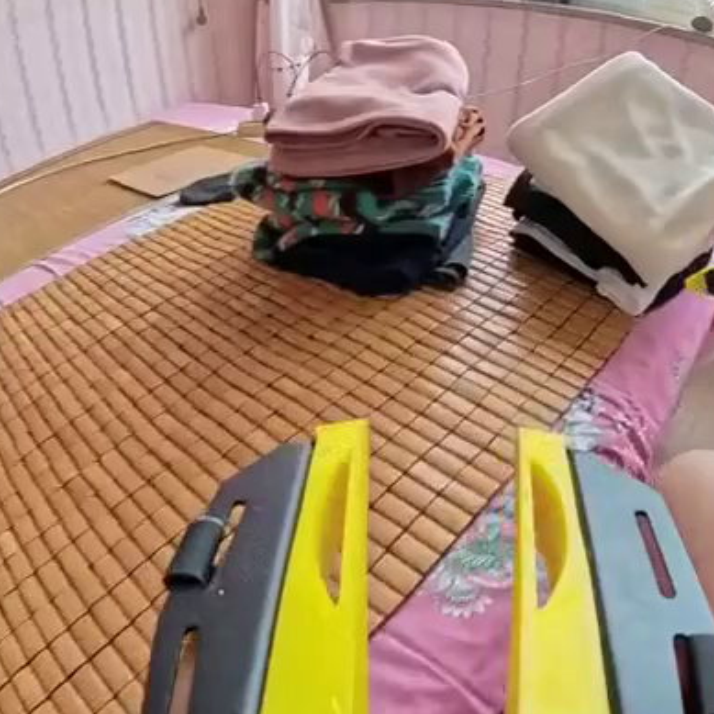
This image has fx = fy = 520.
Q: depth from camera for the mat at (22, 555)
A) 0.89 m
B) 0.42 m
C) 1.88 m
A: B
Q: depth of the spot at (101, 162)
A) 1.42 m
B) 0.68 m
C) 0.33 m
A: A
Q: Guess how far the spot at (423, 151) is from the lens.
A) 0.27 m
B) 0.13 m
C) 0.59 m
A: C
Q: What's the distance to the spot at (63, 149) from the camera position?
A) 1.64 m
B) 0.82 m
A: A
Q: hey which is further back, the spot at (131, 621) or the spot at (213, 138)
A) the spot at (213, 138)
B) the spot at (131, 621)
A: A
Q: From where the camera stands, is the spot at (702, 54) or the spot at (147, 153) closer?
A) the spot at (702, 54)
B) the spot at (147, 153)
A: A
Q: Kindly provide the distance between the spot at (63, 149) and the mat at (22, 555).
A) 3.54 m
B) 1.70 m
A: B
